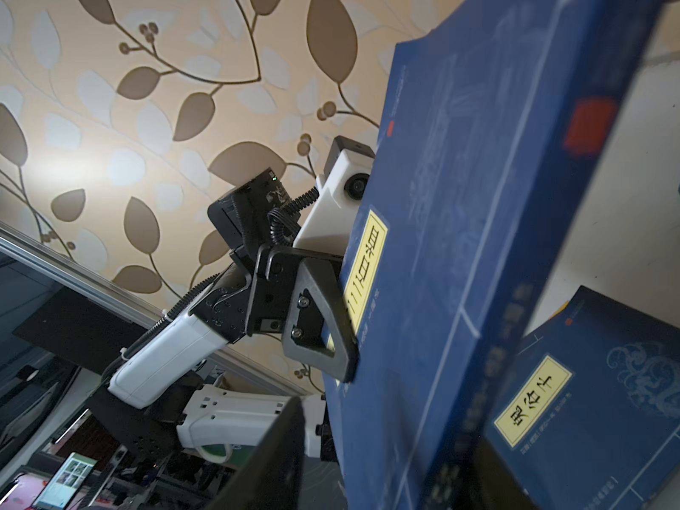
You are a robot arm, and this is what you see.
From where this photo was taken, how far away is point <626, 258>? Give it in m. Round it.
0.32 metres or so.
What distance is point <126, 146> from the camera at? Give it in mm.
Looks like 604 millimetres.
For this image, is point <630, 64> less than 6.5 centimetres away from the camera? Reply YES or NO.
YES
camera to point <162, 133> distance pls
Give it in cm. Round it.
Estimated at 60 centimetres.
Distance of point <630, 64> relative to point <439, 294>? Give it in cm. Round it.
Best guess: 5 centimetres.
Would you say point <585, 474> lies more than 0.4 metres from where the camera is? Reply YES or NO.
NO
